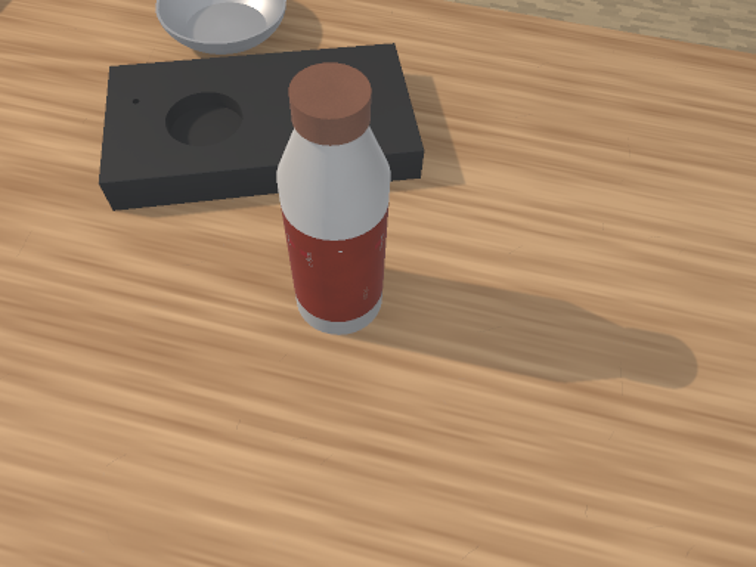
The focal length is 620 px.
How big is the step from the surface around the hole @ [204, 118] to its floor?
11mm
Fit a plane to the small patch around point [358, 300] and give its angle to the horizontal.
90 degrees
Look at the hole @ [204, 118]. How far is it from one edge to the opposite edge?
48mm
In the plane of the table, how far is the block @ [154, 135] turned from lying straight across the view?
9 degrees
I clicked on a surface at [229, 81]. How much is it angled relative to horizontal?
0 degrees
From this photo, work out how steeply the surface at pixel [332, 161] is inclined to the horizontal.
69 degrees
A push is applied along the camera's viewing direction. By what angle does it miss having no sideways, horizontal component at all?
32 degrees
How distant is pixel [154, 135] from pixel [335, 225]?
184mm
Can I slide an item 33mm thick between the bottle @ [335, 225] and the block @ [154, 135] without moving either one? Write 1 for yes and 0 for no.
1
